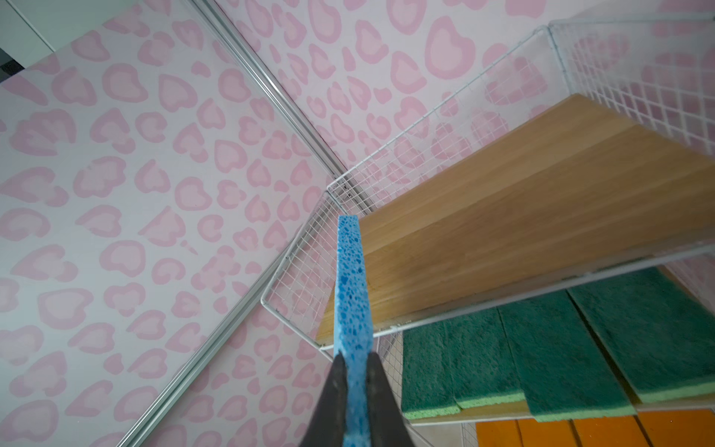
Query: I'm trying to figure out if the point at (646, 313) or the point at (65, 350) is closer to the camera. Which?
Result: In the comparison between the point at (646, 313) and the point at (65, 350), the closer to the camera is the point at (646, 313).
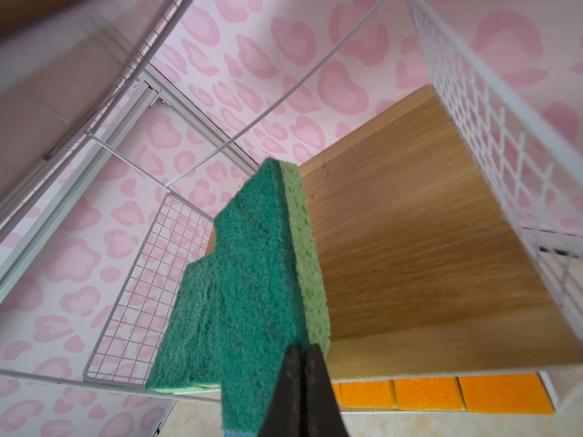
Query: I'm trying to figure out if the point at (558, 100) or the point at (395, 287) is closer to the camera. Which?
Result: In the comparison between the point at (558, 100) and the point at (395, 287), the closer to the camera is the point at (395, 287).
